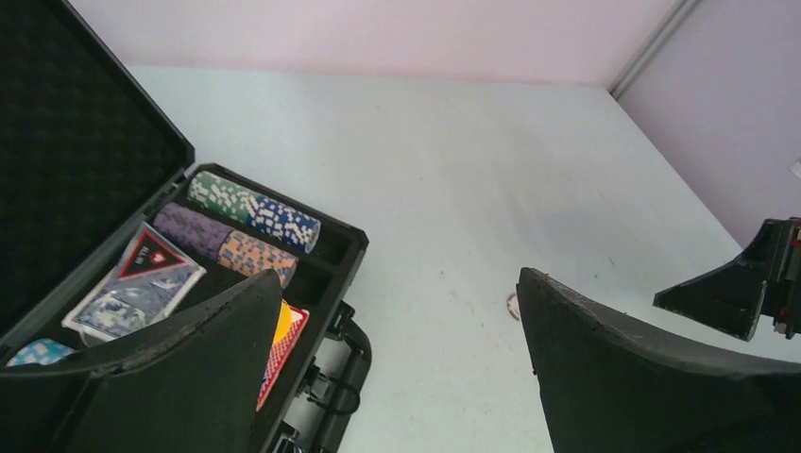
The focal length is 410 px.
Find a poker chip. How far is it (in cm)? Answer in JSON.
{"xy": [215, 192], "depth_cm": 41.8}
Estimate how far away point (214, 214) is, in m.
0.42
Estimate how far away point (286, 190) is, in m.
0.53
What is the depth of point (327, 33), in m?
0.64
